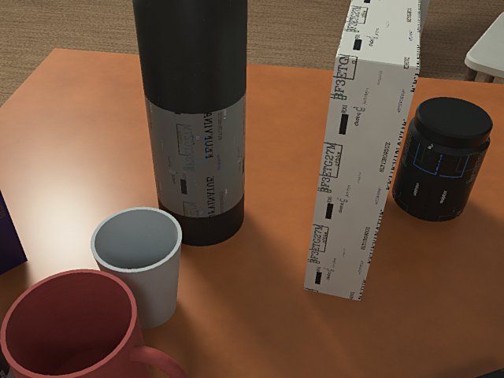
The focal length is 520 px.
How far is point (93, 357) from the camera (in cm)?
42.0
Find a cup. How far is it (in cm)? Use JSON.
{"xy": [139, 249], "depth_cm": 45.5}
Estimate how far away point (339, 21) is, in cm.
264.8
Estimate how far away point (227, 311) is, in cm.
46.1
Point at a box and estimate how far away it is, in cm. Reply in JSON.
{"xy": [362, 140], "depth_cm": 36.3}
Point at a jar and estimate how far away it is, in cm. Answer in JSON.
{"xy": [441, 158], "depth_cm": 49.5}
